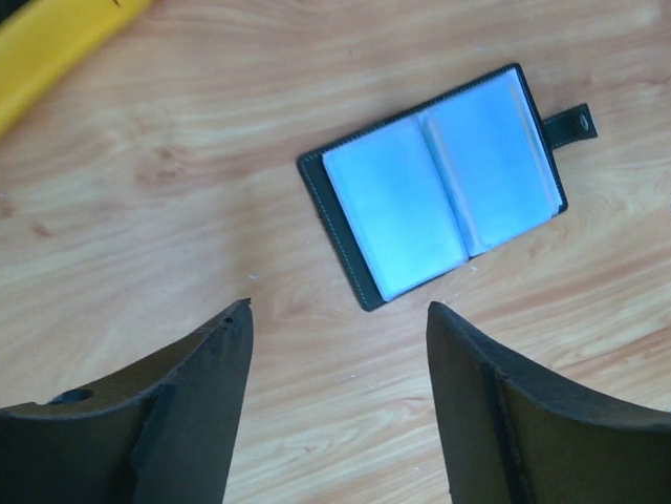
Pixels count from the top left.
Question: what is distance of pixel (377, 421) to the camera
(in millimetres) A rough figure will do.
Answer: 298mm from the camera.

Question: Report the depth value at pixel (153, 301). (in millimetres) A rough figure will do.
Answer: Estimated at 261mm.

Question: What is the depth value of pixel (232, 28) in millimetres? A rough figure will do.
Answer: 254mm from the camera.

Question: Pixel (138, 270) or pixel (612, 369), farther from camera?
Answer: Pixel (612, 369) sits farther back.

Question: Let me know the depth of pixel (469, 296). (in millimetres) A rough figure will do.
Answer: Somewhere near 301mm.

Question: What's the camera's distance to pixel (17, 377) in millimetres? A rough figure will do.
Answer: Approximately 251mm.

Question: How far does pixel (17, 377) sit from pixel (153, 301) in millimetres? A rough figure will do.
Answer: They're about 84mm apart.

